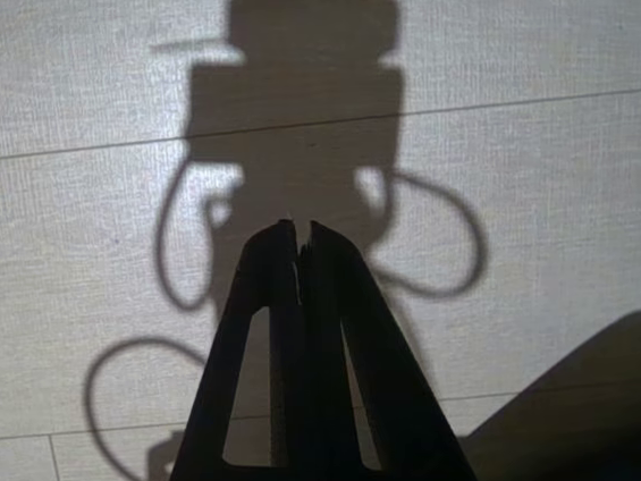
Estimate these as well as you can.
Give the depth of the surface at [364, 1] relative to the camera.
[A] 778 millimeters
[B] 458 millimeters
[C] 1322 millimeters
B
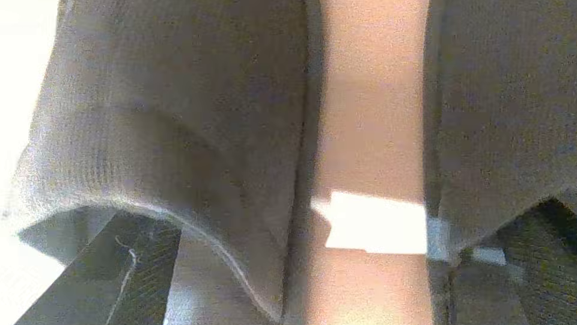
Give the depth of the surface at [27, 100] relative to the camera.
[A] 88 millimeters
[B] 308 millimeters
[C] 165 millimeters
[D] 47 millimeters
C
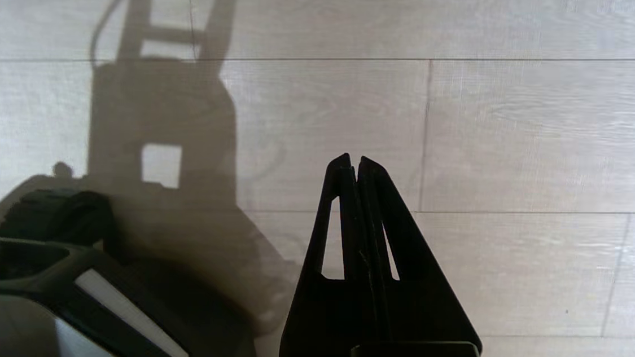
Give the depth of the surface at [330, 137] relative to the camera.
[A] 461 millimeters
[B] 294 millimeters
A
